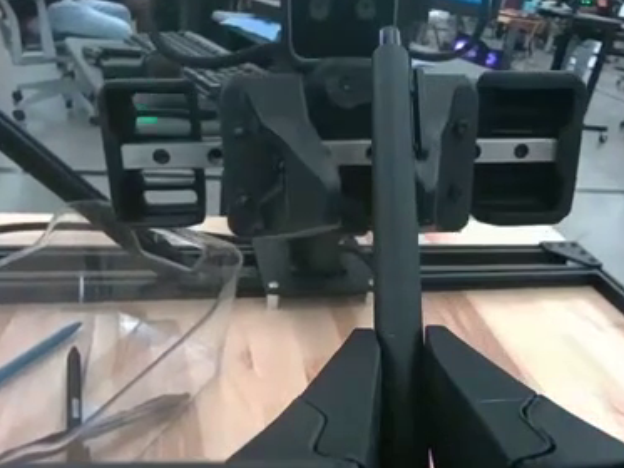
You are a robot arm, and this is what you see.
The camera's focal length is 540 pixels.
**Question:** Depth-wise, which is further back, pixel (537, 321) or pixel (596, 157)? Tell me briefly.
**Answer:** I'd go with pixel (596, 157).

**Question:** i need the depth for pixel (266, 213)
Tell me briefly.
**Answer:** 20.1 cm or so.

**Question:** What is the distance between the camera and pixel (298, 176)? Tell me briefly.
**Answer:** It's 16.7 cm away.

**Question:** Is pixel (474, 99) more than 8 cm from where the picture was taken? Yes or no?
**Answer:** Yes.

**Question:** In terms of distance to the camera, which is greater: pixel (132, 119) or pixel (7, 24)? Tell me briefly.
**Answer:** Pixel (7, 24) lies farther out.

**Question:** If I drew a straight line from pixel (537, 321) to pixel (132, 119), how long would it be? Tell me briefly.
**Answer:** ~51.5 cm

